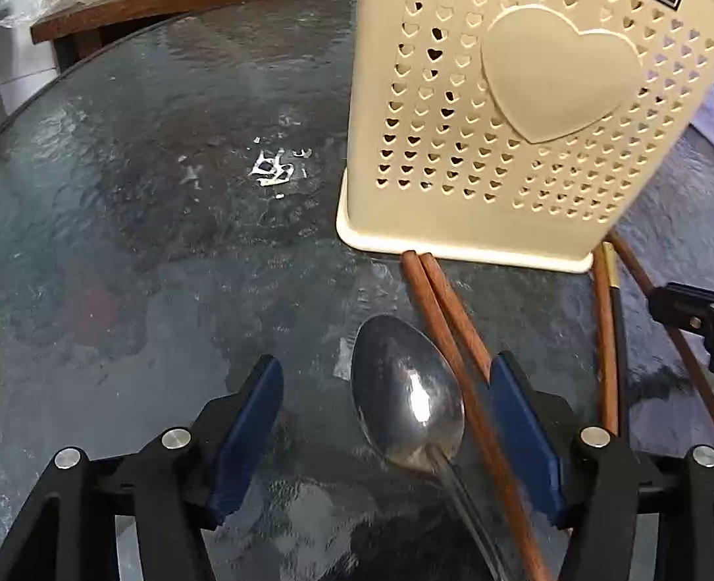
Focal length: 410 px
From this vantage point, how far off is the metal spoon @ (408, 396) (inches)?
About 4.9 in.

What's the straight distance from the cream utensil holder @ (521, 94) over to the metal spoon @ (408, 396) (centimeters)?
About 10.4 cm.

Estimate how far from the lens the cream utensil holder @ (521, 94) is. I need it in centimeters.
About 11.1 cm.

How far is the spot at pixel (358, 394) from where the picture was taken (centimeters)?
About 13.7 cm.

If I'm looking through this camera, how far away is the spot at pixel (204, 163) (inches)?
About 8.4 in.

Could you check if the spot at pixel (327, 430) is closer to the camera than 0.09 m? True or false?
False.

